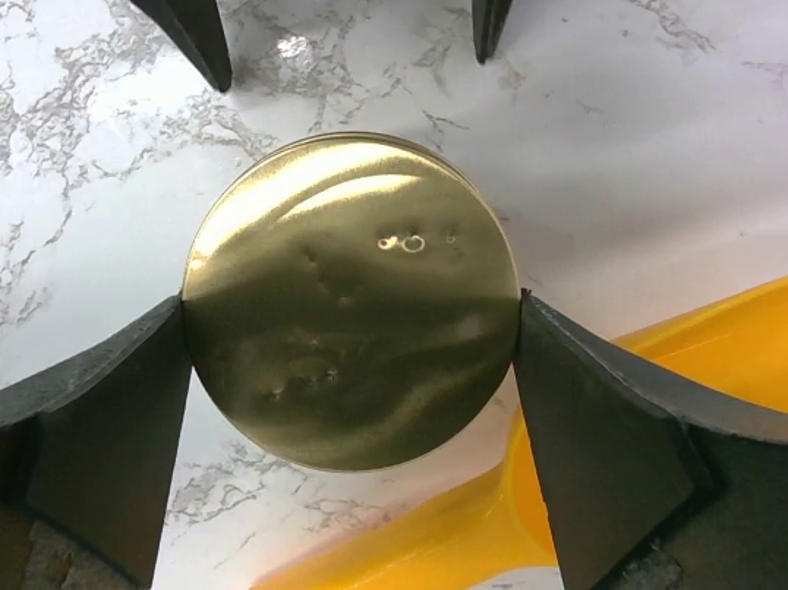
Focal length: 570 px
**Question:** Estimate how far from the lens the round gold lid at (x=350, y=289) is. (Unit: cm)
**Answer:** 13.4

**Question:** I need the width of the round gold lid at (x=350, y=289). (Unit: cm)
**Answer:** 8.0

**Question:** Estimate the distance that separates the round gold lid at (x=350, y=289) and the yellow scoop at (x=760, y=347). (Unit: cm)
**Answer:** 11.2

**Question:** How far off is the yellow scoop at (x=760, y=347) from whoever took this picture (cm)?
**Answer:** 15.1

